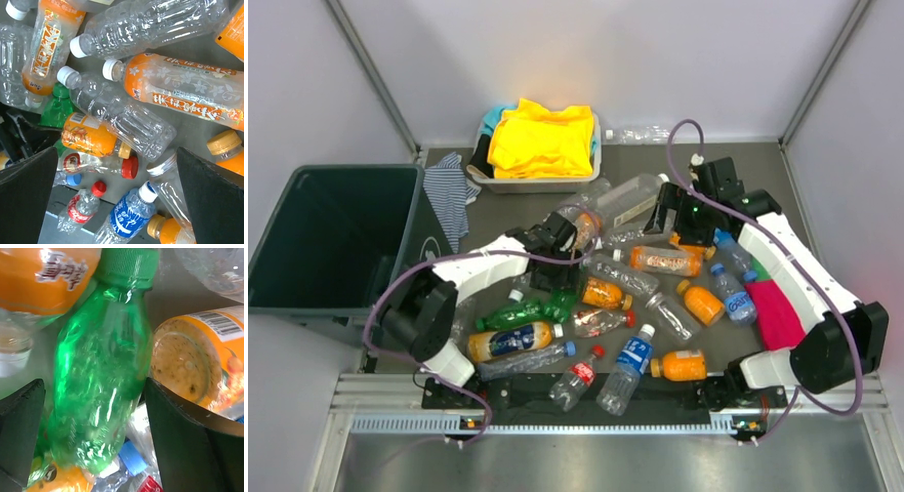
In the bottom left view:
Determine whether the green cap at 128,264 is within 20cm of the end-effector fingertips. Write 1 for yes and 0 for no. 1
